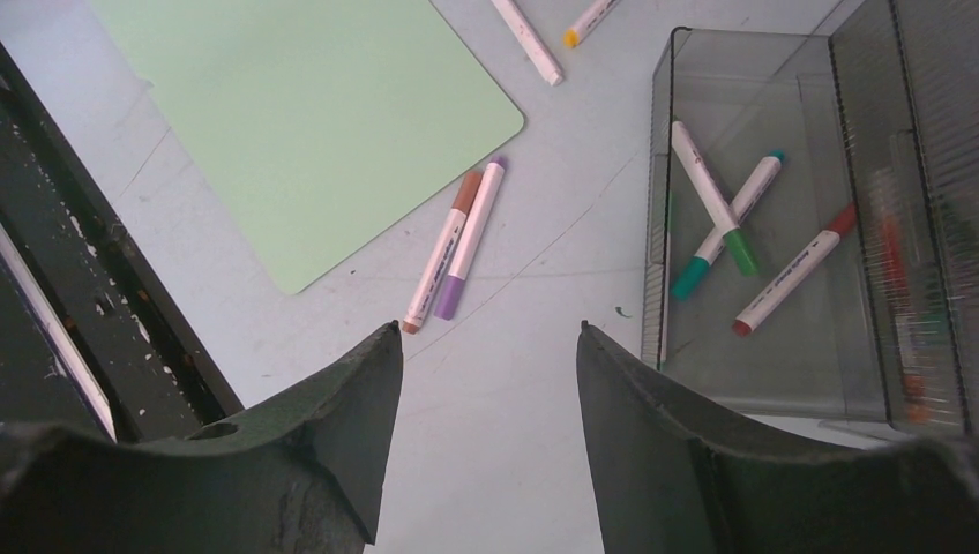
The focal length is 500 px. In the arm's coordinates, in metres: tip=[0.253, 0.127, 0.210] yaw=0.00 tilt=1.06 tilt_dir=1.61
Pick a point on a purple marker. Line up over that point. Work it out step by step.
Purple marker: at (470, 237)
Spot straight below the gripper: (504, 349)
Offset right in the image ≈ -0.024 m
Offset up in the image ≈ 0.078 m
Image right, in the arm's axes = (cos(yaw), sin(yaw)) = (cos(0.00), sin(0.00)) = (1.000, 0.000)
Image up, in the arm's axes = (-sin(yaw), cos(yaw)) = (0.000, 1.000)
Move = offset right × image right + offset up × image up = -0.024 × (1.000, 0.000) + 0.078 × (0.000, 1.000) = (-0.024, 0.078) m
Target = tip + move = (0.253, 0.127) + (-0.024, 0.078) = (0.229, 0.205) m
Distance to move = √((-0.024)² + 0.078²) = 0.082 m
Lined up to begin with (within 0.02 m)? 0.082 ≥ 0.02, so no
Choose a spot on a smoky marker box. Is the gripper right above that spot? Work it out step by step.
Smoky marker box: at (808, 346)
Spot straight below the gripper: (504, 349)
Offset right in the image ≈ 0.206 m
Offset up in the image ≈ 0.002 m
Image right, in the arm's axes = (cos(yaw), sin(yaw)) = (cos(0.00), sin(0.00)) = (1.000, 0.000)
Image up, in the arm's axes = (-sin(yaw), cos(yaw)) = (0.000, 1.000)
Move = offset right × image right + offset up × image up = 0.206 × (1.000, 0.000) + 0.002 × (0.000, 1.000) = (0.206, 0.002) m
Target = tip + move = (0.253, 0.127) + (0.206, 0.002) = (0.459, 0.129) m
Distance to move = √(0.206² + 0.002²) = 0.206 m
Lined up (within 0.02 m)? 0.206 ≥ 0.02, so no
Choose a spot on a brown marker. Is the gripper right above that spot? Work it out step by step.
Brown marker: at (441, 248)
Spot straight below the gripper: (504, 349)
Offset right in the image ≈ -0.044 m
Offset up in the image ≈ 0.069 m
Image right, in the arm's axes = (cos(yaw), sin(yaw)) = (cos(0.00), sin(0.00)) = (1.000, 0.000)
Image up, in the arm's axes = (-sin(yaw), cos(yaw)) = (0.000, 1.000)
Move = offset right × image right + offset up × image up = -0.044 × (1.000, 0.000) + 0.069 × (0.000, 1.000) = (-0.044, 0.069) m
Target = tip + move = (0.253, 0.127) + (-0.044, 0.069) = (0.209, 0.196) m
Distance to move = √((-0.044)² + 0.069²) = 0.082 m
Lined up (within 0.02 m)? 0.082 ≥ 0.02, so no
